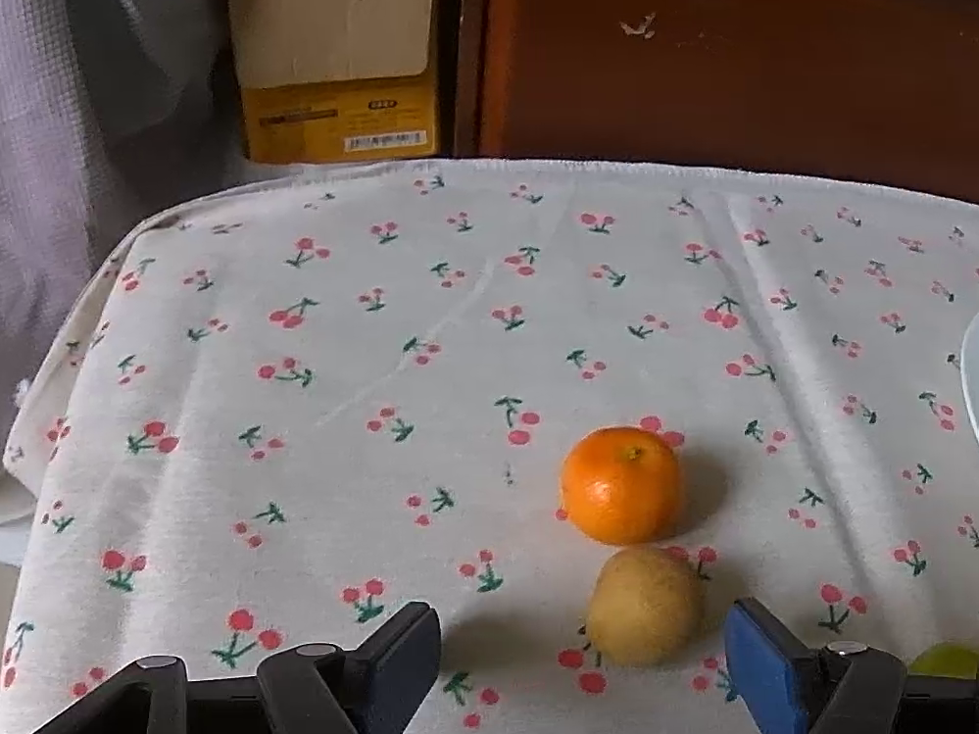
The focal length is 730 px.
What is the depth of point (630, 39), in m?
0.28
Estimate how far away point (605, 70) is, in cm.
29.3
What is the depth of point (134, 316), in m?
0.23
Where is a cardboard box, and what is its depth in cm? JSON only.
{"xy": [334, 56], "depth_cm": 37.6}
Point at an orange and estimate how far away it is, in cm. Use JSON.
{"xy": [623, 471], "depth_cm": 18.4}
